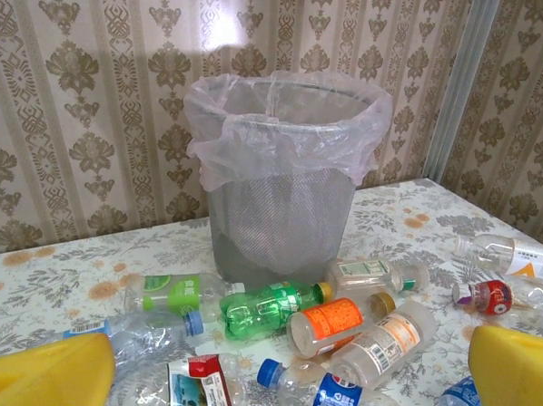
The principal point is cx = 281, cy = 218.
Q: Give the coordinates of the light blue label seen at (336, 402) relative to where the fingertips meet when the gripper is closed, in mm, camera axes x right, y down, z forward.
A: (53, 152, 260)
